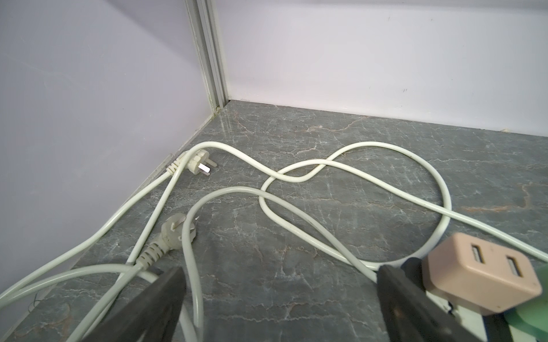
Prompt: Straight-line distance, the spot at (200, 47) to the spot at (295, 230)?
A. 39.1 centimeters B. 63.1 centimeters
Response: A. 39.1 centimeters

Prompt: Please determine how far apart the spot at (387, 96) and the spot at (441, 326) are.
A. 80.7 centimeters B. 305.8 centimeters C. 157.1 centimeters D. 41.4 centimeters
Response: D. 41.4 centimeters

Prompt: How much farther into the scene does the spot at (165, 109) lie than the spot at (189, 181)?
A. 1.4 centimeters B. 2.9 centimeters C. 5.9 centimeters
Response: C. 5.9 centimeters

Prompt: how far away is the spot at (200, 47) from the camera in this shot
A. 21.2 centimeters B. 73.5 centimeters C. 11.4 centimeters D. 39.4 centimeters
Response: D. 39.4 centimeters

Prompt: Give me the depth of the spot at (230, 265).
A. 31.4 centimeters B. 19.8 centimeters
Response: B. 19.8 centimeters

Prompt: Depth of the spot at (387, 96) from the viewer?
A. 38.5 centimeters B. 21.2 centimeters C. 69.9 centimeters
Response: A. 38.5 centimeters

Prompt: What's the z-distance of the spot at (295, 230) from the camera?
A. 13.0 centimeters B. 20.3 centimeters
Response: B. 20.3 centimeters

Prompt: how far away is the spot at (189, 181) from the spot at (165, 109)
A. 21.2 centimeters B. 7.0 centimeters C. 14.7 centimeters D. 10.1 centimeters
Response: C. 14.7 centimeters

